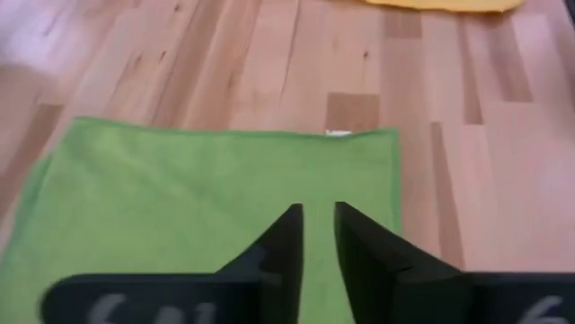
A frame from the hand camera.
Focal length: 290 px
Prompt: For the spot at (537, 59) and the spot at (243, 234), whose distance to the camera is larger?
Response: The spot at (537, 59).

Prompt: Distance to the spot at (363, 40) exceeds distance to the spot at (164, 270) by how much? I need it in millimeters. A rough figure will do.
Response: 86 millimeters.

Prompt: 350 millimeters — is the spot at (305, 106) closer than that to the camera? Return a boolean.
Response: True

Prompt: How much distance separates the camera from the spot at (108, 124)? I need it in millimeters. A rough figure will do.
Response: 278 millimeters.

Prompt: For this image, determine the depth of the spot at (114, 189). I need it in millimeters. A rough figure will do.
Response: 246 millimeters.

